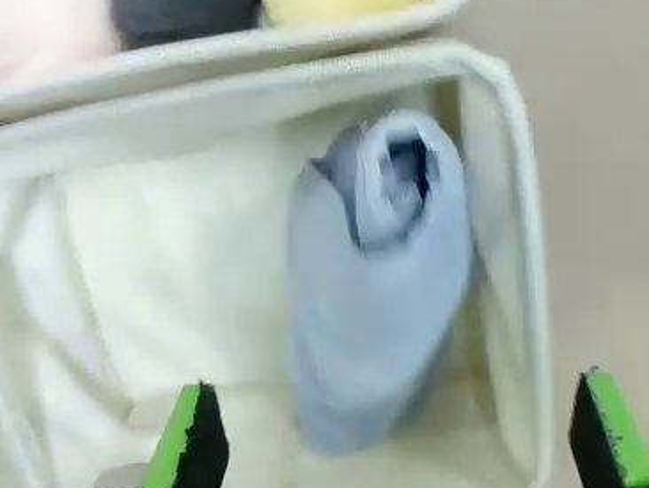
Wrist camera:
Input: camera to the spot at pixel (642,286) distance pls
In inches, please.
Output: about 15.1 in
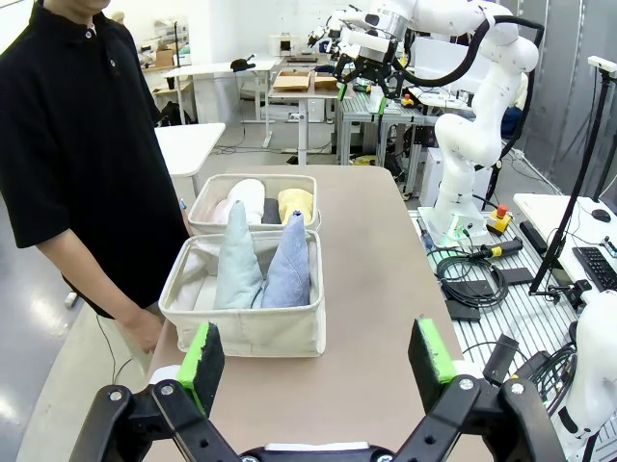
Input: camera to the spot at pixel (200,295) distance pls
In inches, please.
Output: about 28.3 in
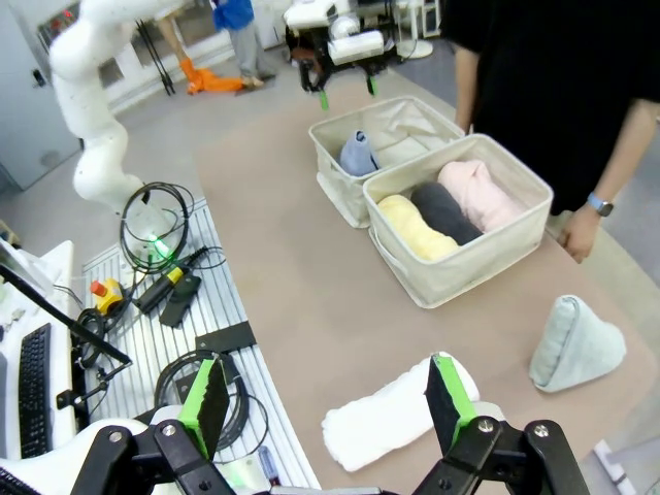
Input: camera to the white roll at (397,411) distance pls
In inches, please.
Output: about 18.6 in
